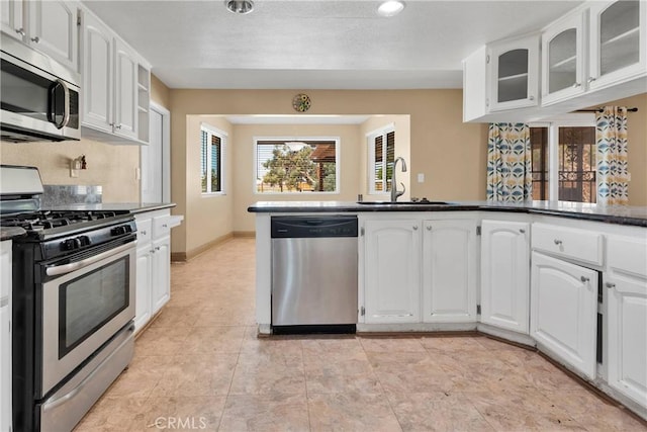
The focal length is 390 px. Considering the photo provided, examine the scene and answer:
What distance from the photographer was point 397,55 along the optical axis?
337cm

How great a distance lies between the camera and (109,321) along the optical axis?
1.91 m

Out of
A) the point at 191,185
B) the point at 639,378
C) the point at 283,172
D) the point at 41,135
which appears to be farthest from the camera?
the point at 283,172

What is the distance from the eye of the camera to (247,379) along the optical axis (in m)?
2.07

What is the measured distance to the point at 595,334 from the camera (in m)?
1.87

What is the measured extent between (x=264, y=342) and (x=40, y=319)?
1425 mm

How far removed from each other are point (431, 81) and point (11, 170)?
451cm

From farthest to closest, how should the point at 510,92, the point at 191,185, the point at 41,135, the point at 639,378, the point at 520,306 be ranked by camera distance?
the point at 191,185 → the point at 510,92 → the point at 520,306 → the point at 41,135 → the point at 639,378

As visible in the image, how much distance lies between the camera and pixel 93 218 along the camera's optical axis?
6.18ft

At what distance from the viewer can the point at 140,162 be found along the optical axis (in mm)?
4352

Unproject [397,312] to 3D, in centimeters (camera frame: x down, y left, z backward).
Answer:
(66, -51, -269)

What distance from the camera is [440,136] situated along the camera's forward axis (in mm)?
5406

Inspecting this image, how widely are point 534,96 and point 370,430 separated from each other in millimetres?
2498

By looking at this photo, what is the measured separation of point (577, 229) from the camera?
2.01 m

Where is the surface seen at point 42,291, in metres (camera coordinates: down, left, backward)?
(0.27, 1.00, -1.40)

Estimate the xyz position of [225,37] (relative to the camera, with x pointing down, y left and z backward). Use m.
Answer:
(-1.35, 0.74, -2.98)

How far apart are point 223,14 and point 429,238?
2020mm

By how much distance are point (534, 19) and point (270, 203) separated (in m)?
2.19

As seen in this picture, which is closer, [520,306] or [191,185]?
[520,306]

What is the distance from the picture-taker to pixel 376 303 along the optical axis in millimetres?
2684

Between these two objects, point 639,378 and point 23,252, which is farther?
point 639,378

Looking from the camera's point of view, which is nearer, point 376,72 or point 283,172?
point 376,72

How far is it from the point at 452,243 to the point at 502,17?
1541mm
